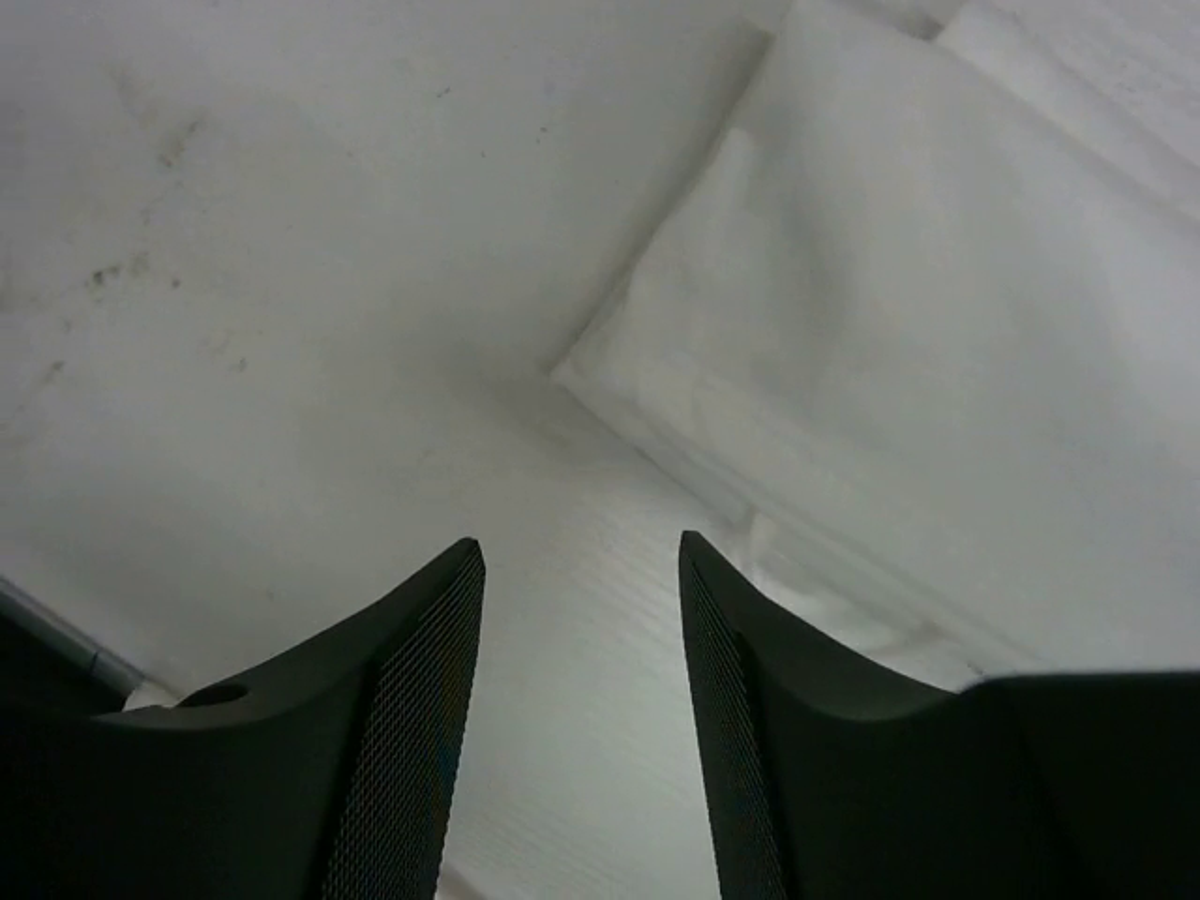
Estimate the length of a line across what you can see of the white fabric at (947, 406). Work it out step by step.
Real size: about 13.2 cm
Opposite edges: (832, 584), (1132, 124)
Apparent size = sqrt((1132 - 832)^2 + (584 - 124)^2) = 549 px
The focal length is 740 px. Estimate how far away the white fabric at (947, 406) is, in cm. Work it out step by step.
Distance = focal length * real size / apparent size = 740 * 13.2 / 549 = 17.8 cm
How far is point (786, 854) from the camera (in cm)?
6.5
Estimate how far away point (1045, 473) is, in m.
0.188
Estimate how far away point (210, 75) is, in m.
0.204
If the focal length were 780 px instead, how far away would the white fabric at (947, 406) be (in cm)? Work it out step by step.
Distance = focal length * real size / apparent size = 780 * 13.2 / 549 = 18.8 cm
